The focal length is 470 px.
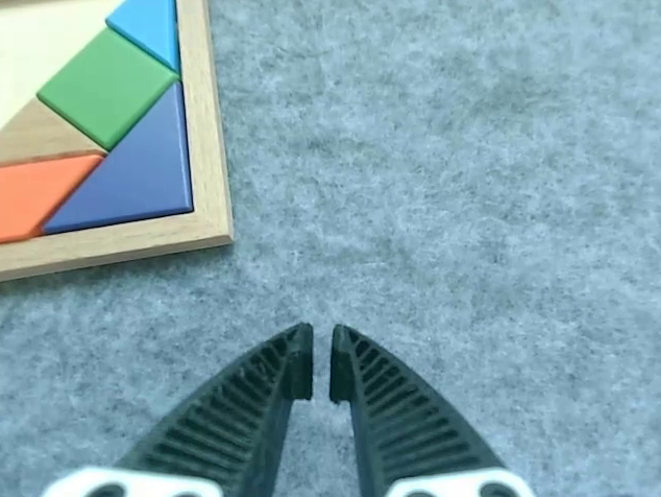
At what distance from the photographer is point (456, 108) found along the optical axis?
0.169 m

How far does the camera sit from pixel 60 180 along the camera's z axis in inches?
6.25

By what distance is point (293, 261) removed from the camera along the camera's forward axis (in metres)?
0.156

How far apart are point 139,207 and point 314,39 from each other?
0.089 m

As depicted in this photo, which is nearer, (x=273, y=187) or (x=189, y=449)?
(x=189, y=449)

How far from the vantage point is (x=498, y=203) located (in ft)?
0.522

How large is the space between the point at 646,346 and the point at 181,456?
0.460 ft

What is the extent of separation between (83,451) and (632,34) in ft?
0.777

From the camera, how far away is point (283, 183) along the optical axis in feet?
0.537

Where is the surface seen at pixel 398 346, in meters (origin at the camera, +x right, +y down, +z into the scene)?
(0.022, 0.031, 0.149)

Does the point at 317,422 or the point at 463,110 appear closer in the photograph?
the point at 317,422

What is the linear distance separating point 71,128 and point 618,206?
18.8 centimetres

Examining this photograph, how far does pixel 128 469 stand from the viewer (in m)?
0.078

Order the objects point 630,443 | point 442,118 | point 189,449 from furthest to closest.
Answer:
1. point 442,118
2. point 630,443
3. point 189,449

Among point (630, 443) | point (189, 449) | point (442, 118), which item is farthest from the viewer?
point (442, 118)

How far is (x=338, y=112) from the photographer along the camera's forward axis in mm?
170

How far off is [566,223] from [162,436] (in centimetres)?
13.7

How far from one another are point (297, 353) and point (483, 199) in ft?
0.285

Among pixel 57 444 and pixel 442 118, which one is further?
pixel 442 118

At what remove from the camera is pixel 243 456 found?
3.29 inches

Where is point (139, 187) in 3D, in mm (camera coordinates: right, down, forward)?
(-63, -20, 159)

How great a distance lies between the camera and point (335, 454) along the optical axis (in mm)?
141

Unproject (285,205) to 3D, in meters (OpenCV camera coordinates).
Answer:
(-0.016, -0.015, 0.162)
